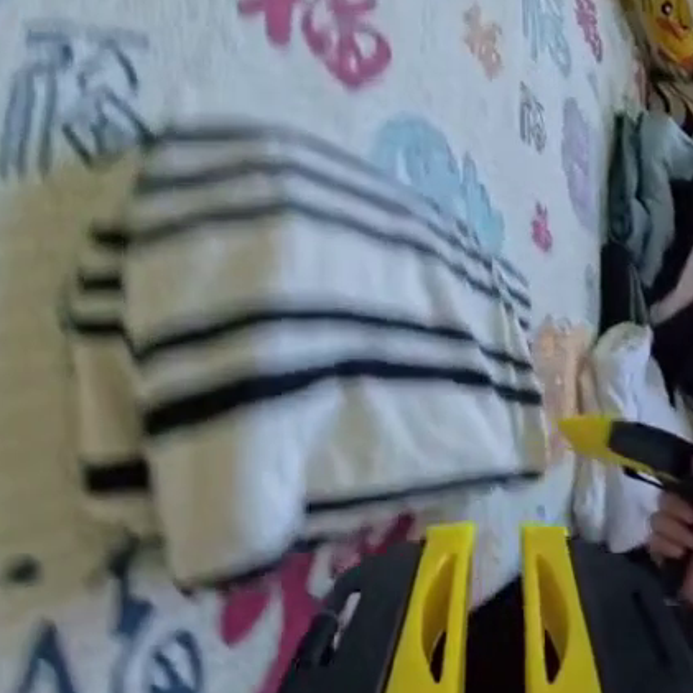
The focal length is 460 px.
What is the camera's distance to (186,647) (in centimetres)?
17.7

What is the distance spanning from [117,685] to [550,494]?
16.97 inches

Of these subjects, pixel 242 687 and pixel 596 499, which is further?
pixel 596 499

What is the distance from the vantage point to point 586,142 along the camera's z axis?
1.728 feet

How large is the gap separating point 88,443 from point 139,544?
0.05 metres

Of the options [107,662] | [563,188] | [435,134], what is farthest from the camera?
[563,188]

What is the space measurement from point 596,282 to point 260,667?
56.4cm

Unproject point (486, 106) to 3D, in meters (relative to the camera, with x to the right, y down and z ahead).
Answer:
(0.095, -0.201, 0.356)

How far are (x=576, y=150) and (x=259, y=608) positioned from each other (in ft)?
1.83

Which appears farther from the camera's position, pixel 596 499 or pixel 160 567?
pixel 596 499

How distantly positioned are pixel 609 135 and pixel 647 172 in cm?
7.9

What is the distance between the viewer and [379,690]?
2.50 inches

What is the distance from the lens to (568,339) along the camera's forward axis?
1.537 ft

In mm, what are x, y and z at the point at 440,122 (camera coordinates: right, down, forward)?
(53, -159, 315)

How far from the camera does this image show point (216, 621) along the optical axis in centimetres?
18.9

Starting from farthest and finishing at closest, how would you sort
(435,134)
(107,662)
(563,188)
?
(563,188)
(435,134)
(107,662)

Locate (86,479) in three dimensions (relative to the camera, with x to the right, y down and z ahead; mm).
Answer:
(-95, 38, 154)

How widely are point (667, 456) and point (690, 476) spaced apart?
2.4 cm

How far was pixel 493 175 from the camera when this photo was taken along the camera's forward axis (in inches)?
14.28

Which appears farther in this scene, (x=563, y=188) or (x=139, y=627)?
(x=563, y=188)

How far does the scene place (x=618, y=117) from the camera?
647 millimetres

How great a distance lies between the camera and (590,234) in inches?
20.80

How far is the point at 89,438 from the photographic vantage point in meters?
0.16
